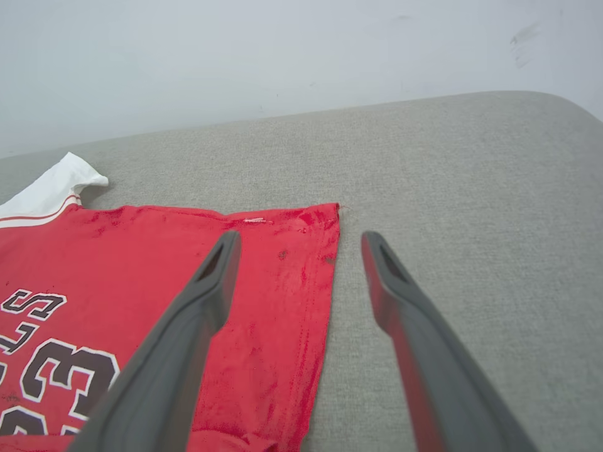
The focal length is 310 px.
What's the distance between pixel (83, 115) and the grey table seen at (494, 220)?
~76.3 cm
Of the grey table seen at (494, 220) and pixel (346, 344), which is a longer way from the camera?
the grey table seen at (494, 220)
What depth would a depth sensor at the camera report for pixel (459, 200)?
~27.0 cm
